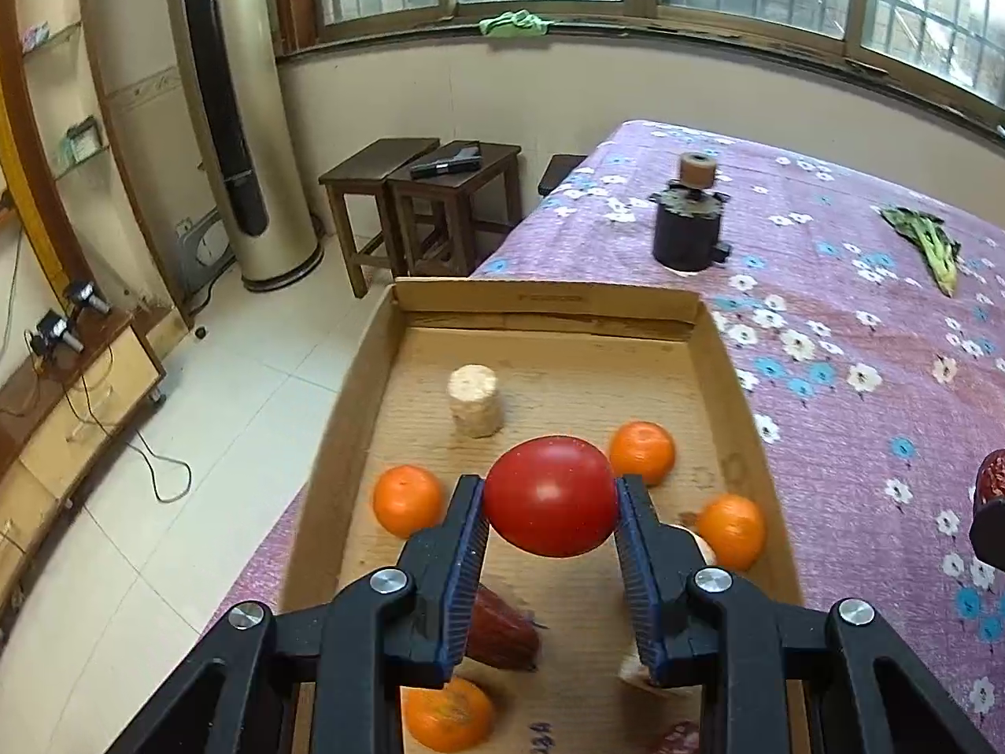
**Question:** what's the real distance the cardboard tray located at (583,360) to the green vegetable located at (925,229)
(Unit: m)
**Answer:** I'd say 0.490 meters.

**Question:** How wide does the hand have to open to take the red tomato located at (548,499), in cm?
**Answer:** About 3.0 centimeters, judging by the image.

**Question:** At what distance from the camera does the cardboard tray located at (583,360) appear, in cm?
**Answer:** Its depth is about 30.6 centimeters.

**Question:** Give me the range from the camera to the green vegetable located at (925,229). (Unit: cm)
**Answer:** It's roughly 44.8 centimeters from the lens.

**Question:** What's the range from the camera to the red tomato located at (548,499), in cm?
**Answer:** Looks like 10.2 centimeters.

